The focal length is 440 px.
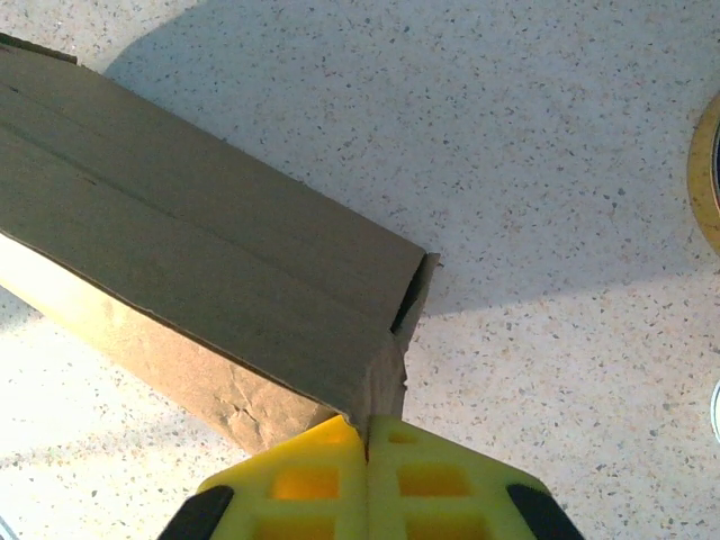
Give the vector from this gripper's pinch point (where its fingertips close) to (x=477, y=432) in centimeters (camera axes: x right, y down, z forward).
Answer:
(7.0, 6.2, 17.6)

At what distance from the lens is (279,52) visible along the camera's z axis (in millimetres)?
296

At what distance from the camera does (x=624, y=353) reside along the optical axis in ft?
0.855

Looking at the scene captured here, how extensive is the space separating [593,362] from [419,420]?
0.111 metres

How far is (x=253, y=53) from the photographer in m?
0.298

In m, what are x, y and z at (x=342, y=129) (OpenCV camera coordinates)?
(-0.013, -0.095, 0.288)

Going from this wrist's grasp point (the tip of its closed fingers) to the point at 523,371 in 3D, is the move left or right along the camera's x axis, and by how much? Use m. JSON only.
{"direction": "right", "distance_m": 0.097}

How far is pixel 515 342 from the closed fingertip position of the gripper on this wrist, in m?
0.199

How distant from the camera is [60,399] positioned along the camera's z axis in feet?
1.001

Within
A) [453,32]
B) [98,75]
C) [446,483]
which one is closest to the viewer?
[446,483]

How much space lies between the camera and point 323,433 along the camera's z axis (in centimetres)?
8.0

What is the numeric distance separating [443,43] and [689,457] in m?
0.292

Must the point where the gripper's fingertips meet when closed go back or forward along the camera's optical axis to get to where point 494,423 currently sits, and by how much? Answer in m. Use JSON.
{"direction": "forward", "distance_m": 0.175}

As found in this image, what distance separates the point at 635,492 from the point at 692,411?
0.058m

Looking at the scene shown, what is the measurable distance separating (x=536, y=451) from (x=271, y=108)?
0.276 meters

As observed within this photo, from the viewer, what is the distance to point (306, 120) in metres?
0.292

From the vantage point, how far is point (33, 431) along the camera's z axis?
307 millimetres

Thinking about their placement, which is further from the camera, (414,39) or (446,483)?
(414,39)

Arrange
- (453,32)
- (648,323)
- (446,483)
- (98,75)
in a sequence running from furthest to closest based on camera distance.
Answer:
(98,75), (453,32), (648,323), (446,483)

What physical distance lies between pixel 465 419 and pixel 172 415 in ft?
0.631

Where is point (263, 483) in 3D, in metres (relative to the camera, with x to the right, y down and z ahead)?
(-0.015, 0.031, 0.066)

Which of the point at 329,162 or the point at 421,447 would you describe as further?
the point at 329,162

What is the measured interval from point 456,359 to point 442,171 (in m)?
0.118

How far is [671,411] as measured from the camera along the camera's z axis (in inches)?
10.09

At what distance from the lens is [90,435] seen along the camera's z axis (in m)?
0.301

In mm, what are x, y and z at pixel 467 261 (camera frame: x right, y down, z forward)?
(66, -8, 275)

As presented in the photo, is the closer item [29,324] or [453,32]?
[453,32]
